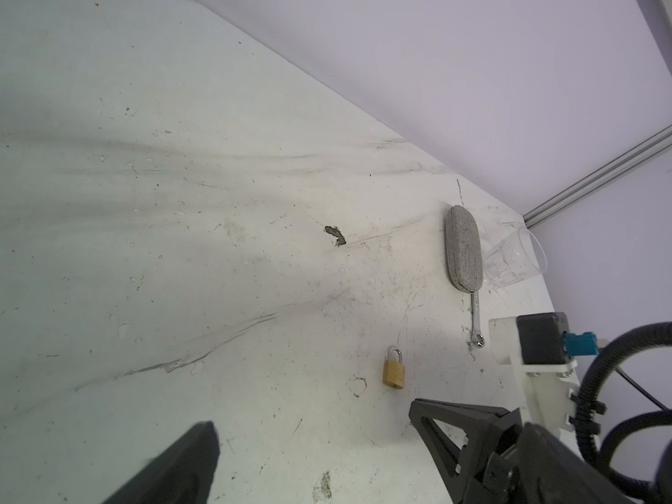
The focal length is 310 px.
**The brass padlock at [393, 370] sits on which side of the fingers, left or right? Reply in plain English.**
Right for the brass padlock at [393, 370].

**Looking down the gripper's axis, how far ahead of the tips is the brass padlock at [393, 370]? Reply in plain English.**
197mm or so.

